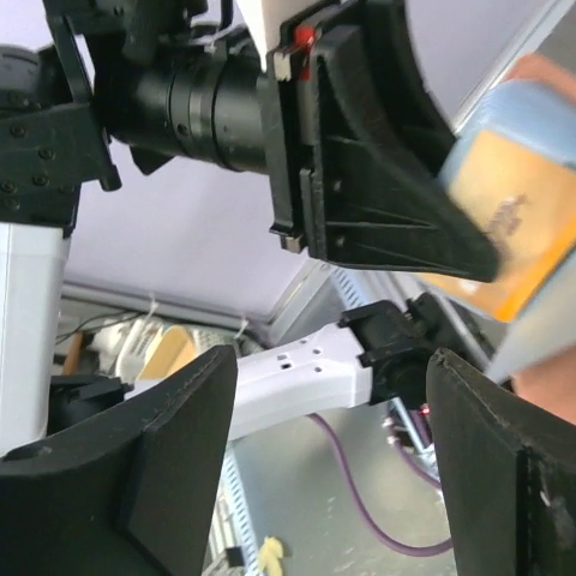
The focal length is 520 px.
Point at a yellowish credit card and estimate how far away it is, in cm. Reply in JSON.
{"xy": [526, 197], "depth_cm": 19.9}
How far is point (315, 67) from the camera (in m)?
0.179
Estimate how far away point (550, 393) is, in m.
0.207
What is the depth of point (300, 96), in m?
0.198
